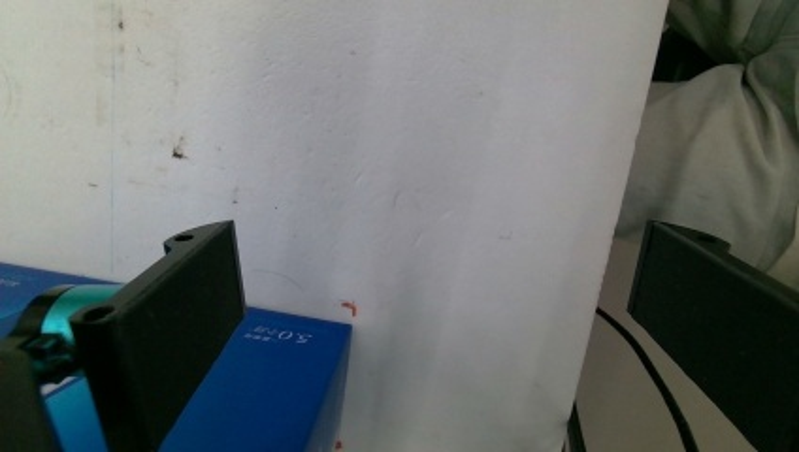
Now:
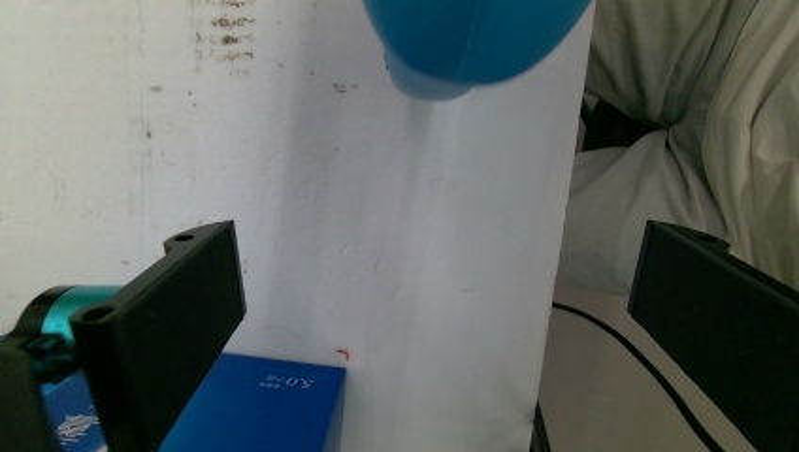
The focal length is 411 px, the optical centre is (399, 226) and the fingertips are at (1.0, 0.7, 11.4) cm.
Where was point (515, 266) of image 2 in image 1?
[567, 210]
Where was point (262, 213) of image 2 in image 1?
[258, 130]
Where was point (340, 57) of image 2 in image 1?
out of view
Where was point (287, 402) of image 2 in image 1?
[278, 358]
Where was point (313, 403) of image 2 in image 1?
[310, 363]
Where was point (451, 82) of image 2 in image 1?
out of view
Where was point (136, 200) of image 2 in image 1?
[106, 108]
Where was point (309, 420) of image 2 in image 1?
[304, 380]
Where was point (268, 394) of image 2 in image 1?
[255, 348]
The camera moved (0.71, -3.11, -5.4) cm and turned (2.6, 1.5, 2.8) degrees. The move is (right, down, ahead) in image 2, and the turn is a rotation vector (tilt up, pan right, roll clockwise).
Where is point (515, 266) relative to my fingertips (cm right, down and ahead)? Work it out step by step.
Same point in image 1: (567, 210)
Lens distortion: small
With the camera's turn undone = (567, 210) rotated by (-2.6, -1.5, -2.8) degrees = (554, 221)
Shift in y = 221 − 266 = -45 px
Pixels from centre = 221 − 226 = -5 px
Depth = (focal length × move down − pixels from centre × move ahead) / shift = (411 × (-3.11) − (-5) × (-5.4)) / (-45) = (-1278.21 − 27) / (-45) = -1305.21 / (-45) = 29.0 cm
Right of the camera = (x − centre x) × depth / focal length = (515 − 399) × 29.0 / 411 = 8.2 cm
Down from the camera = (y − centre y) × depth / focal length = (266 − 226) × 29.0 / 411 = 2.8 cm
From the fingertips = (right, down, depth) − fingertips = (8.2, 2.8, 29.0) − (1.0, 0.7, 11.4) = (7.2, 2.1, 17.6) cm
Would the fingertips close on that exact spot? no
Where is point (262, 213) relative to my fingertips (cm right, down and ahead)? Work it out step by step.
Same point in image 1: (258, 130)
Lens distortion: small
With the camera's turn undone = (258, 130) rotated by (-2.6, -1.5, -2.8) degrees = (243, 156)
Shift in y = 156 − 213 = -57 px
Pixels from centre = 156 − 226 = -70 px
Depth = (focal length × move down − pixels from centre × move ahead) / shift = (411 × (-3.11) − (-70) × (-5.4)) / (-57) = (-1278.21 − 378) / (-57) = -1656.21 / (-57) = 29.1 cm
Right of the camera = (x − centre x) × depth / focal length = (262 − 399) × 29.1 / 411 = -9.7 cm
Down from the camera = (y − centre y) × depth / focal length = (213 − 226) × 29.1 / 411 = -0.9 cm
From the fingertips = (right, down, depth) − fingertips = (-9.7, -0.9, 29.1) − (1.0, 0.7, 11.4) = (-10.7, -1.6, 17.7) cm
Would the fingertips close on that exact spot? no
